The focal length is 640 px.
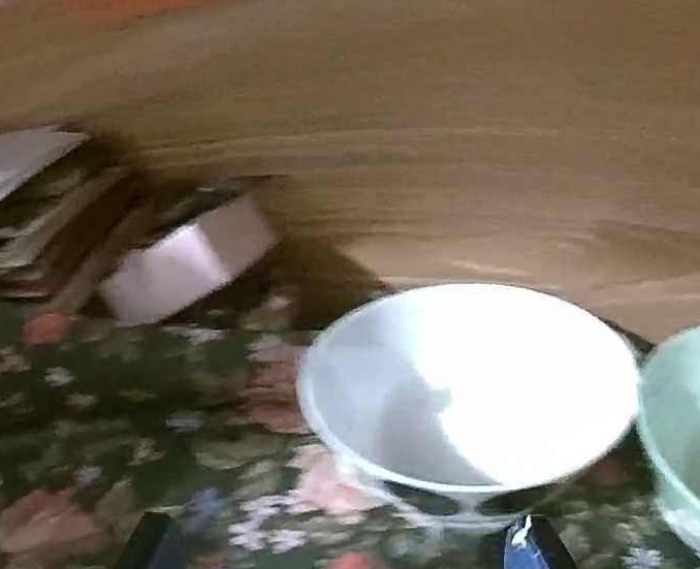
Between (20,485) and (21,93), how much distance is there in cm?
24.0

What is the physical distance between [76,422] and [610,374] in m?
0.28

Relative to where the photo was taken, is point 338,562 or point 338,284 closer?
point 338,562

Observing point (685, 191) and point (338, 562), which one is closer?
point (338, 562)

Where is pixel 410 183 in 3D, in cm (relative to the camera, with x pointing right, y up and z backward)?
(3.1, 5.2, -32.5)

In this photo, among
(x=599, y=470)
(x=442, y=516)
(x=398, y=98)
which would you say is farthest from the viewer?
(x=398, y=98)

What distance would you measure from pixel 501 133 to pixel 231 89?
13.9 centimetres

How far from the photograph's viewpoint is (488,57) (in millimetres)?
276

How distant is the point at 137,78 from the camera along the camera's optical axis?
331 mm

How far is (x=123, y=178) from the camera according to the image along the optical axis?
1.170 feet

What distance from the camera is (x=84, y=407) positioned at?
304 millimetres

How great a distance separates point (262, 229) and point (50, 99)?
160mm

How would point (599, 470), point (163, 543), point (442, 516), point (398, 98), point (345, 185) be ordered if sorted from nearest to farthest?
point (163, 543), point (442, 516), point (599, 470), point (398, 98), point (345, 185)

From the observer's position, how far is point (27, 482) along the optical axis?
312 millimetres

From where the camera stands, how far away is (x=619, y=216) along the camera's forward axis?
0.30 metres

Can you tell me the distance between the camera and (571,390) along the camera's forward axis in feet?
0.93

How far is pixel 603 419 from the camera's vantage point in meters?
0.25

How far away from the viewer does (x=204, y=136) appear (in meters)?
0.34

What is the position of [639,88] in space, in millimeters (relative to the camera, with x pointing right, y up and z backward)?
(130, 93, -260)

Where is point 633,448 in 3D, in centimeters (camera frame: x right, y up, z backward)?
(13.8, -7.6, -27.9)

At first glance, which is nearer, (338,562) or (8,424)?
(338,562)

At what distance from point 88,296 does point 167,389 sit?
6.8 cm

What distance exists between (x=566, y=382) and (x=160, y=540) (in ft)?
0.78
